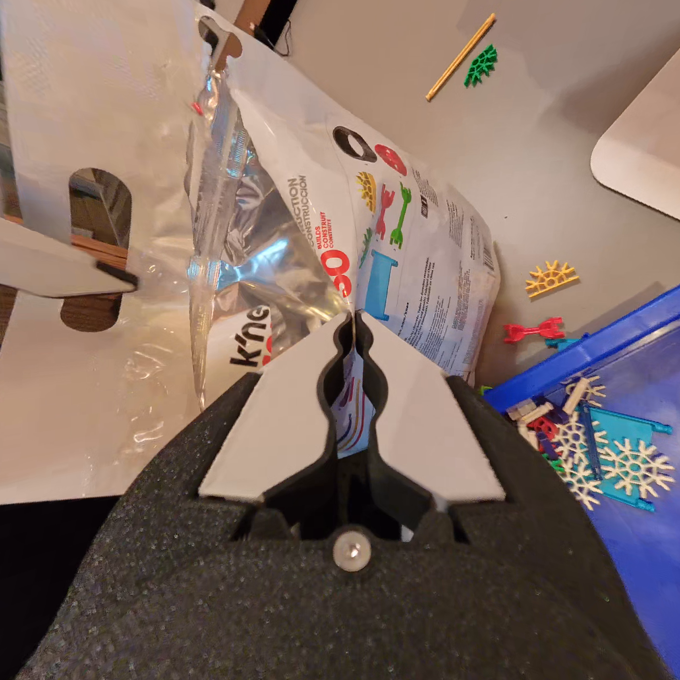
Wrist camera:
From the viewpoint of this photo, the point at <492, 431> is 7.5 centimetres away.
Depth comparison of the point at <30, 479> and the point at <302, 421>: the farther is the point at <30, 479>.
The real-world distance between the point at <302, 421> and the point at <317, 214> is approximately 8.1 centimetres.
The distance from the point at <667, 492> to the point at <30, 479> is 34.0 centimetres.
Looking through the camera, the point at <503, 427> is about 7.6 centimetres away.
The image puts the point at <317, 214> at a depth of 12.4 centimetres.
